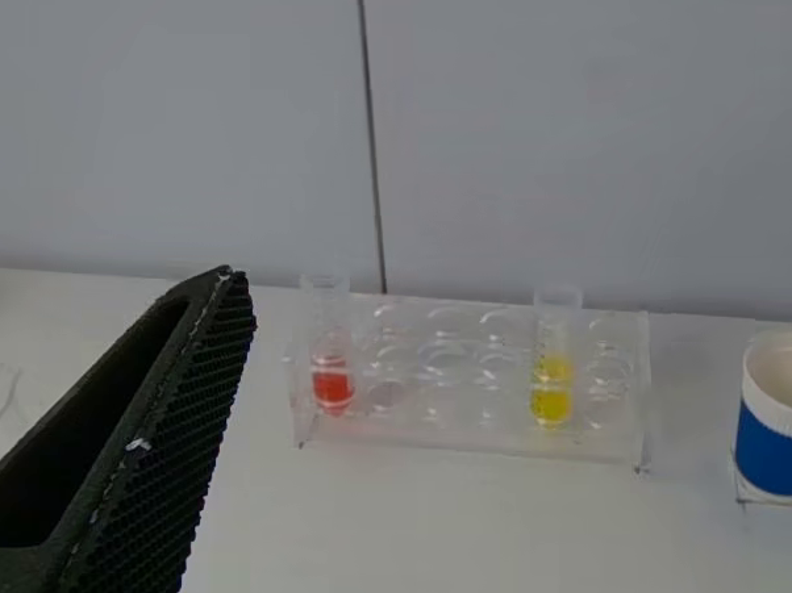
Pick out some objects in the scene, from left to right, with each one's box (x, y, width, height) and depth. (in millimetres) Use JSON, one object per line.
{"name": "clear test tube rack", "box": [284, 295, 366, 176], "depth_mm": 629}
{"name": "test tube with red liquid", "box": [300, 275, 54, 140], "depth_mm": 644}
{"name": "test tube with yellow liquid", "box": [530, 285, 52, 142], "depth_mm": 559}

